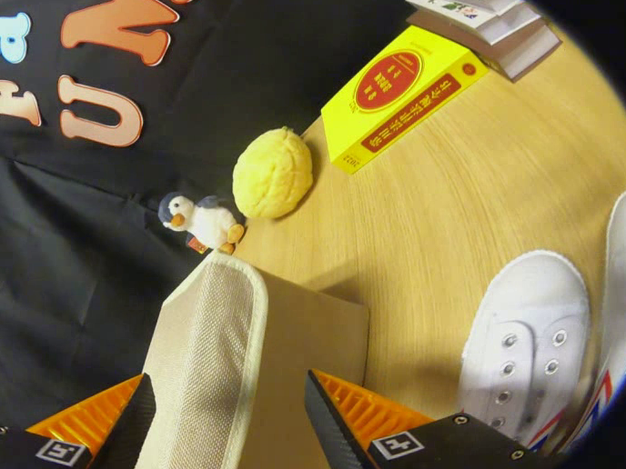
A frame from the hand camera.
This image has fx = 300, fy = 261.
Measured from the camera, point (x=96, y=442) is 5.4 cm away.
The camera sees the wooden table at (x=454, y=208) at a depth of 25.3 cm.
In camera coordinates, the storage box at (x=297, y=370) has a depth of 18.6 cm.
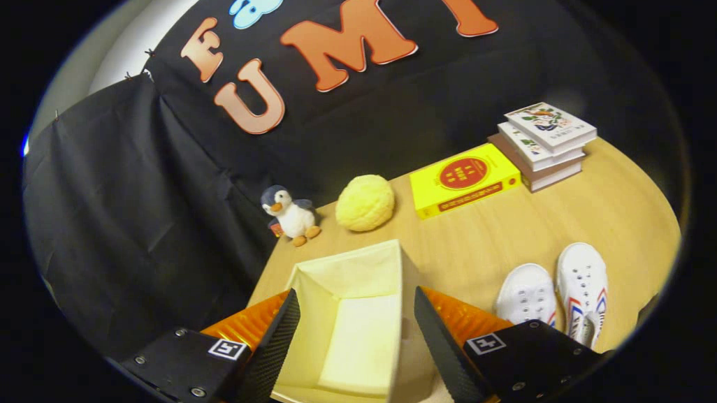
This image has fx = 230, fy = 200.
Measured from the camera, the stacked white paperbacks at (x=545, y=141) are 35.4 cm away.
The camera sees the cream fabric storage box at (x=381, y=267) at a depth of 31.9 cm.
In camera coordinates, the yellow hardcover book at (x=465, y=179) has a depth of 50.1 cm.
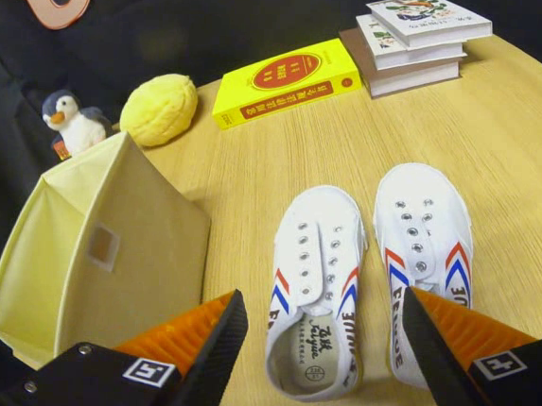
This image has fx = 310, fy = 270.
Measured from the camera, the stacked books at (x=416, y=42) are 35.5 cm away.
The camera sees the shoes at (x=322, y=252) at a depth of 25.8 cm.
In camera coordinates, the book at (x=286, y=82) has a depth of 48.6 cm.
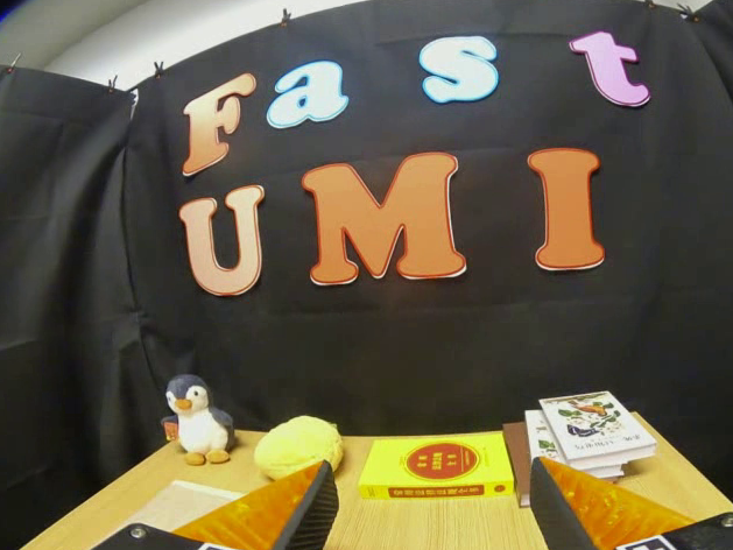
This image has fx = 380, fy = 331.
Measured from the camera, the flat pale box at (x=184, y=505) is 36.9 cm away.
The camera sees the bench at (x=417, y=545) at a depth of 39.0 cm.
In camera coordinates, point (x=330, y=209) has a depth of 89.7 cm.
